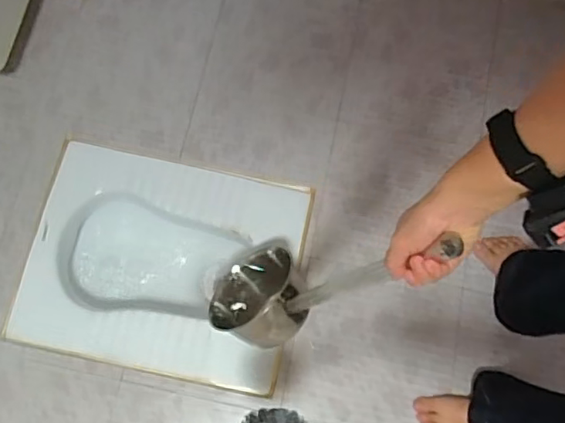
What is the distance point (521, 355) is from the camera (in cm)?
106.4

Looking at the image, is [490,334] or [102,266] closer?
[490,334]

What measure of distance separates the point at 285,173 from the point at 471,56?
0.518 m

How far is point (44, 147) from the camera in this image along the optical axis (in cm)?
123.1

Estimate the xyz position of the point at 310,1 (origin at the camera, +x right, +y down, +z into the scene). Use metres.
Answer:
(0.071, -0.534, 1.454)

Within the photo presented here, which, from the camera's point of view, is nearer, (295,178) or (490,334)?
(490,334)

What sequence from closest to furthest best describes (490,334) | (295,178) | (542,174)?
1. (542,174)
2. (490,334)
3. (295,178)

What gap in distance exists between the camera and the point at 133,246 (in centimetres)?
121.5

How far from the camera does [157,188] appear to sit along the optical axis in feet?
3.736

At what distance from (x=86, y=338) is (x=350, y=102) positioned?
0.746 metres

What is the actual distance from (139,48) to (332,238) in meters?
0.605

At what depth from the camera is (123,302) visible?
1186 mm

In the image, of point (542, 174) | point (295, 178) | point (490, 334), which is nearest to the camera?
point (542, 174)

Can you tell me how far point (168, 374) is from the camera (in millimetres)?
1025

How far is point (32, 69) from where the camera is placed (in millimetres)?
1197

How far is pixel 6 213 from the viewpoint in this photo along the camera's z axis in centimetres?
115.8

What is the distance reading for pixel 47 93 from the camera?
4.022 ft

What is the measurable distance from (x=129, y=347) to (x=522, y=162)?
32.06 inches

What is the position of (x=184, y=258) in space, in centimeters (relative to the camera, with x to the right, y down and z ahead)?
(-21.5, 10.3, 122.6)

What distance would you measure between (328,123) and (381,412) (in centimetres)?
60.6

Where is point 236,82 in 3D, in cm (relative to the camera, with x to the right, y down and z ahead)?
(-10.2, -28.5, 125.1)

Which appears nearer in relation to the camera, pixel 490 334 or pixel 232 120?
pixel 490 334

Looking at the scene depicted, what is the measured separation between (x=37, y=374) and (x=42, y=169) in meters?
0.455
